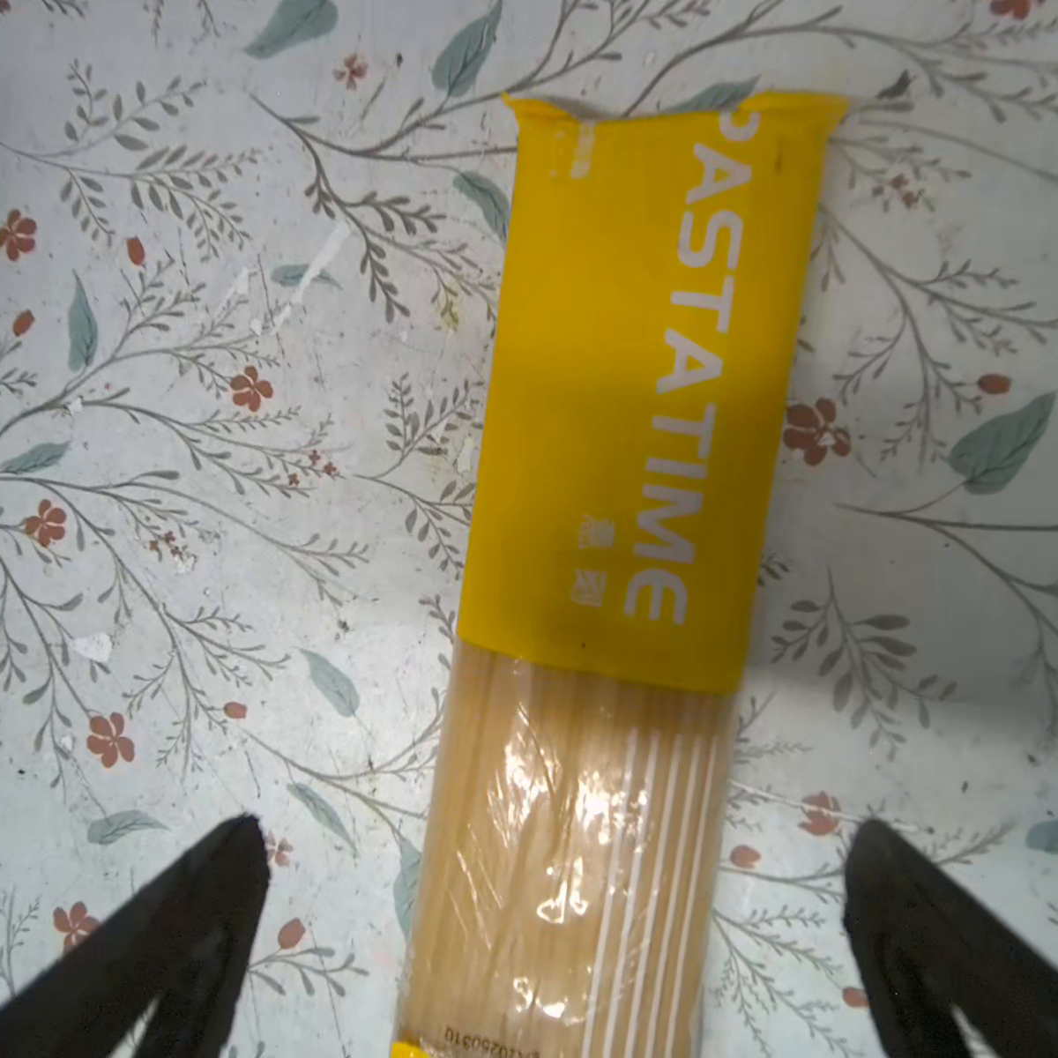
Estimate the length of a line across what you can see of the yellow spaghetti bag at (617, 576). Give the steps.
Actual span ≈ 8.0 cm
Edges: (468, 558), (753, 594)
Span in pixels = sqrt((753 - 468)^2 + (594 - 558)^2) = 287 px
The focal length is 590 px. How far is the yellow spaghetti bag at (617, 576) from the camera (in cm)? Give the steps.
Distance from the camera = focal length * actual span / span in pixels = 590 * 8.0 / 287 = 16.4 cm
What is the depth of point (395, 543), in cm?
19.2
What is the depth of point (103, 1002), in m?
0.063
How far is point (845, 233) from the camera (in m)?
0.174
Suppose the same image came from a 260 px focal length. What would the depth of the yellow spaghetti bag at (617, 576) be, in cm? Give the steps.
Distance from the camera = focal length * actual span / span in pixels = 260 * 8.0 / 287 = 7.2 cm
